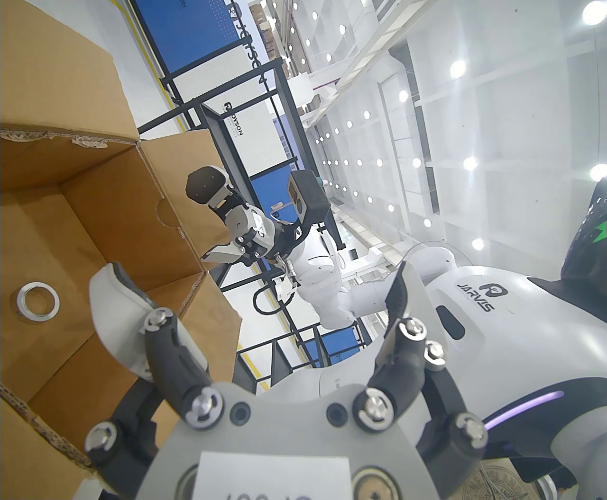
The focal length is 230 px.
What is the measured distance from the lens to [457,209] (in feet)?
15.09

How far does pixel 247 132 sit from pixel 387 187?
4308 millimetres

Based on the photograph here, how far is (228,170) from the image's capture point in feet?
3.21

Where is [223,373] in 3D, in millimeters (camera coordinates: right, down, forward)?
(-94, 169, 317)

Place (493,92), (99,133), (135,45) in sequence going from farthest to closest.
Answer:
1. (493,92)
2. (135,45)
3. (99,133)

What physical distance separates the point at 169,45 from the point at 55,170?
320.2cm

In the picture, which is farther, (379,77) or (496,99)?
(379,77)

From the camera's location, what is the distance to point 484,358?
0.27m

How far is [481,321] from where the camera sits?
0.30 m

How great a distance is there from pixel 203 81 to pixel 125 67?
0.89 m

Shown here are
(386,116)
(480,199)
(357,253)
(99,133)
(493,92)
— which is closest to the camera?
(99,133)

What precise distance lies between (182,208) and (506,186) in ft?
17.39

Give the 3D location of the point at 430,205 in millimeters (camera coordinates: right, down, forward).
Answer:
(3193, -1100, 5073)

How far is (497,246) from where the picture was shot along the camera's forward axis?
13.560 feet

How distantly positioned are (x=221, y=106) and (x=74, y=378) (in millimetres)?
3111

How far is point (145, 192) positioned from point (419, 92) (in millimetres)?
5666

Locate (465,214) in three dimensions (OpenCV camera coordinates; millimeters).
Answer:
(3558, -808, 4469)

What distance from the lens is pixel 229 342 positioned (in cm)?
37.4

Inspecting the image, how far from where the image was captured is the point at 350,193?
676.7cm

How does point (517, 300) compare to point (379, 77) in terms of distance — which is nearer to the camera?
point (517, 300)

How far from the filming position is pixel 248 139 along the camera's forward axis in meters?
2.82

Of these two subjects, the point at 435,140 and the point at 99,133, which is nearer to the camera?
the point at 99,133

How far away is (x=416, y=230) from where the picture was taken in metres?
5.59
